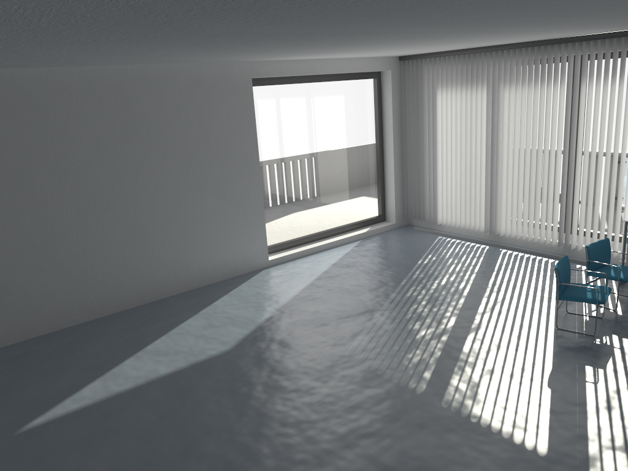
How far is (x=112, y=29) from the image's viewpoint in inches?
131

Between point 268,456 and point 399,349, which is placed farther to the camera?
point 399,349

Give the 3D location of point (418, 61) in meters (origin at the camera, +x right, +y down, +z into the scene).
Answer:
(1.84, -3.07, 9.60)

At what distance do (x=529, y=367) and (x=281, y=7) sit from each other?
13.6ft

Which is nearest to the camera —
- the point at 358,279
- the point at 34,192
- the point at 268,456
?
the point at 268,456

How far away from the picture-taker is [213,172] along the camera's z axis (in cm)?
795

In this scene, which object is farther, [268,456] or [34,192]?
[34,192]

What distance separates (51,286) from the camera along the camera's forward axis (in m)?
6.81

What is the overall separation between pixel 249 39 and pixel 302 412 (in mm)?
3276

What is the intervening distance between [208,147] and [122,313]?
2603 millimetres

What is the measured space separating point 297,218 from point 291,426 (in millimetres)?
5227

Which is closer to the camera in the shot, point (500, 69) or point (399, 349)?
point (399, 349)

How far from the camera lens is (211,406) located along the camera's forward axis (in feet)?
16.5

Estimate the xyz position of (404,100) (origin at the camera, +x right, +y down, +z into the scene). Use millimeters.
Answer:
(1681, -2502, 10107)

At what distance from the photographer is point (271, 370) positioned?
5.58 meters

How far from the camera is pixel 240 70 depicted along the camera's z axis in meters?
7.96

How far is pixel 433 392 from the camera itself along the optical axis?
197 inches

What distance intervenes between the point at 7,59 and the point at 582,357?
6.13m

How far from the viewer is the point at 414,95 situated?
996 cm

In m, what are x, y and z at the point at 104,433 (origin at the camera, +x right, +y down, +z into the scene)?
(-1.82, 1.72, 4.72)

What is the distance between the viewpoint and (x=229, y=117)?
798cm

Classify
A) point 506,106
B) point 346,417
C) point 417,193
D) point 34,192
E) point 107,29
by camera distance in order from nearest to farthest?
point 107,29, point 346,417, point 34,192, point 506,106, point 417,193

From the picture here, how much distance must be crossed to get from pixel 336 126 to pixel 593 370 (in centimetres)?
600
